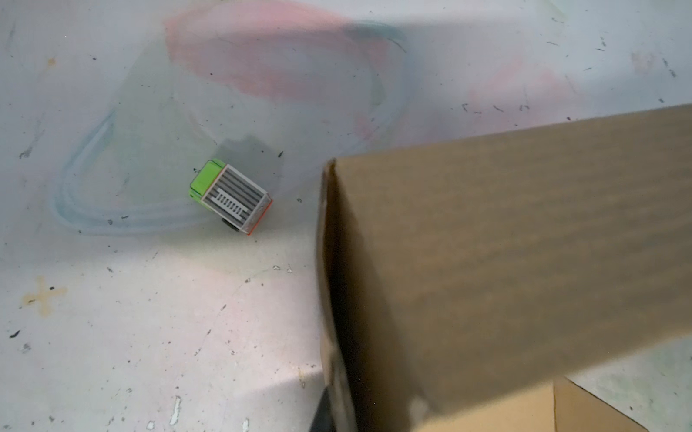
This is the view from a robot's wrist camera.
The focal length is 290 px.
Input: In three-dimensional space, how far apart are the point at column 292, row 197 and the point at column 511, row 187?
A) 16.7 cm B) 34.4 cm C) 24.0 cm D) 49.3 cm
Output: A) 16.7 cm
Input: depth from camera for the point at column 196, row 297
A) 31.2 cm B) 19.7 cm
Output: B) 19.7 cm
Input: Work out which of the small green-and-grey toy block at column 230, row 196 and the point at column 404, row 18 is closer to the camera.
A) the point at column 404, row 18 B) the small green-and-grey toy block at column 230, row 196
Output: B) the small green-and-grey toy block at column 230, row 196
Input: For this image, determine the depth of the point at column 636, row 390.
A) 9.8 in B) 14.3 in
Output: A) 9.8 in
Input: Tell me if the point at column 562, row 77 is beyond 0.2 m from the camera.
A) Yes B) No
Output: A) Yes
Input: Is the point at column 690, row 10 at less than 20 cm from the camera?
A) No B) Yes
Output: A) No
